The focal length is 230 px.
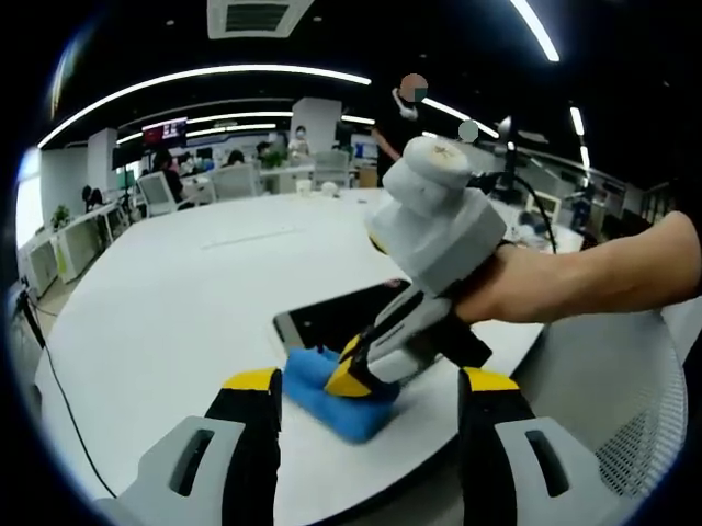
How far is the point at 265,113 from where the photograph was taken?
171.38 inches

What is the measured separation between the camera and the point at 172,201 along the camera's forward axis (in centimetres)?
143.1

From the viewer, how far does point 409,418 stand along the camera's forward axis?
0.181m

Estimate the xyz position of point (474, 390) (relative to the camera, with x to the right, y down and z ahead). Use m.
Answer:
(0.047, 0.053, 0.083)

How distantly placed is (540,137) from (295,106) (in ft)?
17.948

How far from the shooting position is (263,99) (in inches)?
160.24

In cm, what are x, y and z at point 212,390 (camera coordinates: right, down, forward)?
(-15.5, 12.5, 17.7)

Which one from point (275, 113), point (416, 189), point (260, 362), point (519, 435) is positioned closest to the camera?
point (519, 435)

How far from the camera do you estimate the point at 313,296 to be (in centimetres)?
34.4

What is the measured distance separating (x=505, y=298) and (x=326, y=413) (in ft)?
0.527

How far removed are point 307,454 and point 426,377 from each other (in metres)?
0.144

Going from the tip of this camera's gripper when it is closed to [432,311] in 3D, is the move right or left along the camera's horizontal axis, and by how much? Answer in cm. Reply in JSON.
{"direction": "right", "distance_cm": 4.1}

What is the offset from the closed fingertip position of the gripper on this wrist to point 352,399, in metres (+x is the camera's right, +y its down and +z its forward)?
(-0.007, 0.059, 0.049)

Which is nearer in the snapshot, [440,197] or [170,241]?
[440,197]

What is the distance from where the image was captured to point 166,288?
1.032ft

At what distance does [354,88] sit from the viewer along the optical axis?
13.445 feet

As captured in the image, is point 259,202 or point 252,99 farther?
point 252,99

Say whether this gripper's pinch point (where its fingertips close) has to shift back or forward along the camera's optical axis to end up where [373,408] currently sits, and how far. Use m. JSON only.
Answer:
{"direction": "forward", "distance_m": 0.042}

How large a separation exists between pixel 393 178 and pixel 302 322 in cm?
22.7

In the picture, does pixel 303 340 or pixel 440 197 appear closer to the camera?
pixel 440 197

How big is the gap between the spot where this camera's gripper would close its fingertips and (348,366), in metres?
0.049

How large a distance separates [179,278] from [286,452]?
38.3 centimetres

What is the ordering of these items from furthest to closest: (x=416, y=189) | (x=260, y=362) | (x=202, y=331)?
1. (x=202, y=331)
2. (x=260, y=362)
3. (x=416, y=189)

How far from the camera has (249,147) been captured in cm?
468.6

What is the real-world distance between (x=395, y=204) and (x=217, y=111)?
6.321 m

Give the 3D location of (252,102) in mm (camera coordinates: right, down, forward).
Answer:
(-2653, -3936, 4040)

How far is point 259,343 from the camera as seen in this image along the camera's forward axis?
0.249 meters
